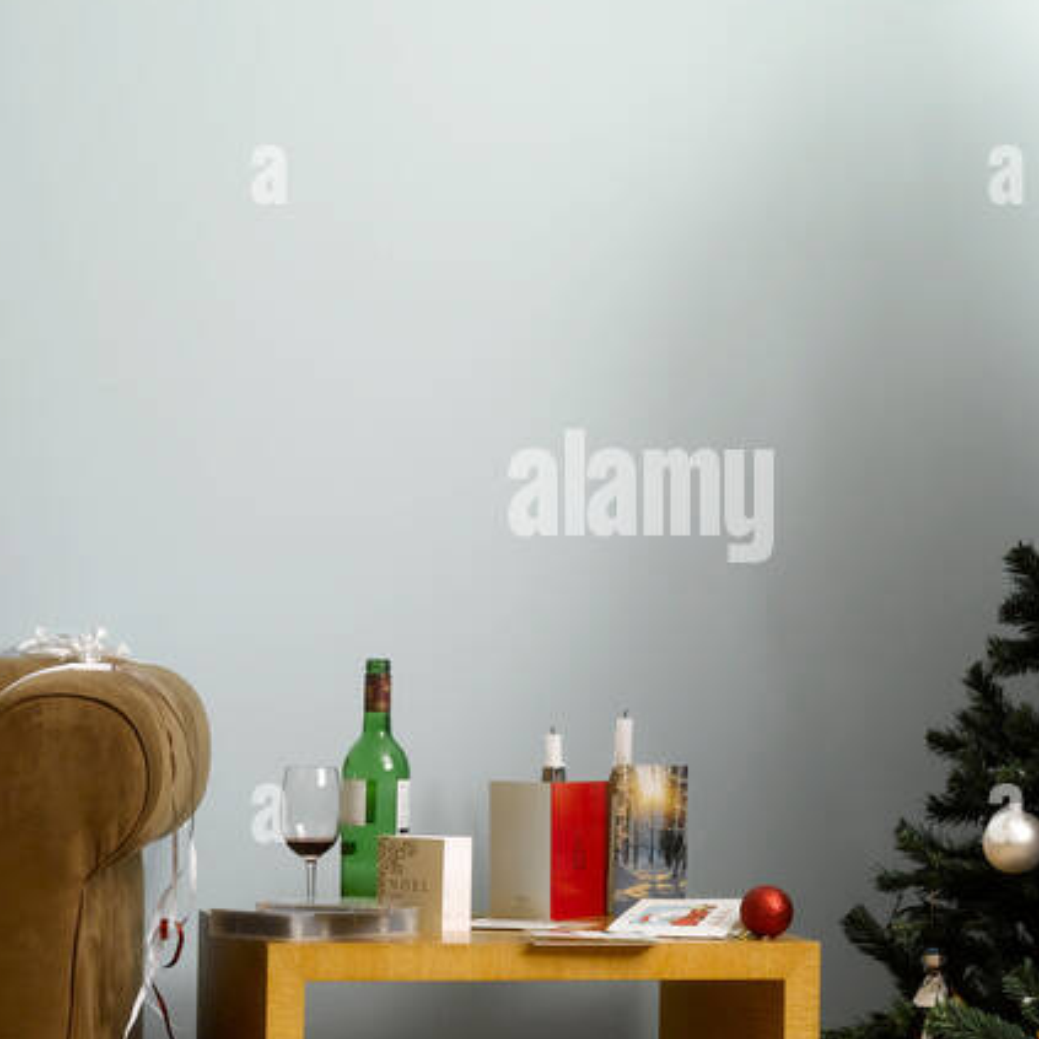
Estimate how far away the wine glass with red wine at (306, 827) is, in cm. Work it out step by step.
Opposite edges: (314, 765), (314, 905)
Physical size ≈ 16.9 cm
Size in the image = 905 - 765 = 140 px
Focal length ≈ 2710 px
Distance = focal length * physical size / size in the image = 2710 * 16.9 / 140 = 327.1 cm
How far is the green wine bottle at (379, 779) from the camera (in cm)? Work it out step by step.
Opposite edges: (376, 659), (371, 901)
Physical size ≈ 29.8 cm
Size in the image = sqrt((376 - 371)^2 + (901 - 659)^2) = 242 px
Distance = focal length * physical size / size in the image = 2710 * 29.8 / 242 = 333.7 cm
